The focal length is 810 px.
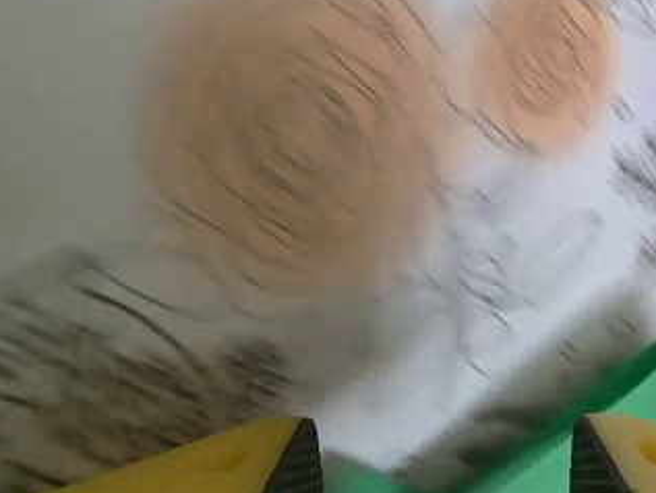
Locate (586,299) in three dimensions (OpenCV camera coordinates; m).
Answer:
(0.042, 0.009, 0.129)

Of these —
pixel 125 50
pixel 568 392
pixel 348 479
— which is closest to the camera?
pixel 125 50

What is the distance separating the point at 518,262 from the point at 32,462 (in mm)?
68

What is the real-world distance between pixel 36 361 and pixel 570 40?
0.279ft

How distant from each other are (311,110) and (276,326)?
0.084ft

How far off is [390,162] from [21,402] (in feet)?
0.161

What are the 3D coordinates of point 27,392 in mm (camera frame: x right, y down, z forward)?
(-29, 14, 84)

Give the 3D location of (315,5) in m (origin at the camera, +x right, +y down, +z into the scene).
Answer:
(-0.002, -0.028, 0.094)

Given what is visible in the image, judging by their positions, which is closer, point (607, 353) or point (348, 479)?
point (348, 479)

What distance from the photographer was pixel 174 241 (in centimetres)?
8.9

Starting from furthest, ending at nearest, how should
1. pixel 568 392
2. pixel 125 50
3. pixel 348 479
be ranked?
pixel 568 392 > pixel 348 479 > pixel 125 50

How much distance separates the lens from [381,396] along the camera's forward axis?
10.8 centimetres

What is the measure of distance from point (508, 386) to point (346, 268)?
0.119ft

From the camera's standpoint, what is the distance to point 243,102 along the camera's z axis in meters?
0.091

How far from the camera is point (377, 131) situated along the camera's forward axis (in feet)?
0.332

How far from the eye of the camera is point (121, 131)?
0.084 m

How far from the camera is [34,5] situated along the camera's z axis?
0.255 ft

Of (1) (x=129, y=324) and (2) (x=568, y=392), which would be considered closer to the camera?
(1) (x=129, y=324)

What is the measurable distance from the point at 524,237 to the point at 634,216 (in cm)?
2.7

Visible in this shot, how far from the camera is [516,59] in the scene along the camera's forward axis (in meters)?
0.113

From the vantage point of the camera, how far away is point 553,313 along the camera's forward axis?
12.5cm

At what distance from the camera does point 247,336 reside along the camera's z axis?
9.6cm
